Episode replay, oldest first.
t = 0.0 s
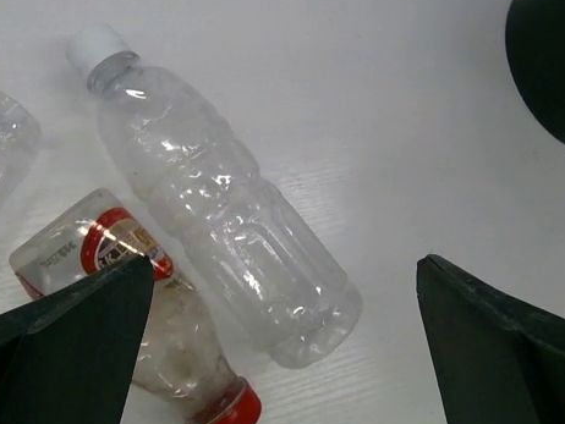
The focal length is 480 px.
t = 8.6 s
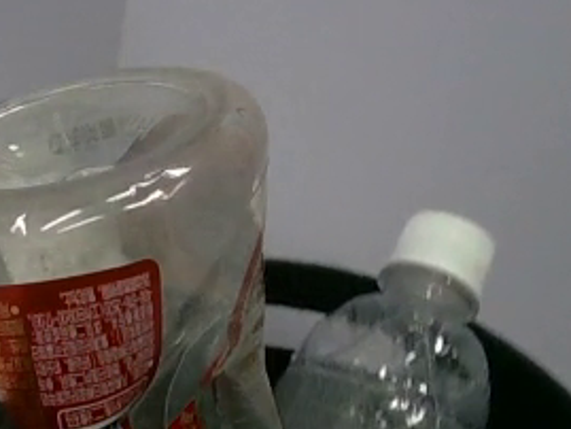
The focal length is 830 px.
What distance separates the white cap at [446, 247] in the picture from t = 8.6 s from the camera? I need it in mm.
243 mm

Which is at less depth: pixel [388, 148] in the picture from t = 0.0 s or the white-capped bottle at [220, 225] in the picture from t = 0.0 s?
The white-capped bottle at [220, 225] in the picture from t = 0.0 s

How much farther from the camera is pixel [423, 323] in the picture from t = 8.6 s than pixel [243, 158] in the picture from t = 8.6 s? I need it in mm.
103 mm

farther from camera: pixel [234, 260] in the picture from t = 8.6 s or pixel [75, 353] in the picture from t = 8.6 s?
Pixel [234, 260] in the picture from t = 8.6 s

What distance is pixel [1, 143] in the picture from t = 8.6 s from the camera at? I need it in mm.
125 mm

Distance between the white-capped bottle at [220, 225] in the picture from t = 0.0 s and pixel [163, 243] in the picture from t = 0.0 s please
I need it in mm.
56 mm

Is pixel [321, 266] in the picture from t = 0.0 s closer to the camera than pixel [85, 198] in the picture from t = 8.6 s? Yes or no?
No

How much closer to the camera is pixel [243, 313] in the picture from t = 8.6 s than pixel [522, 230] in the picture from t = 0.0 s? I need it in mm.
241 mm

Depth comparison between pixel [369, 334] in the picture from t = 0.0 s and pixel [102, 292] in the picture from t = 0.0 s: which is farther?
Pixel [369, 334] in the picture from t = 0.0 s

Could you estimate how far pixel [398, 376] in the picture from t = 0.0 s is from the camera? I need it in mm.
318 mm

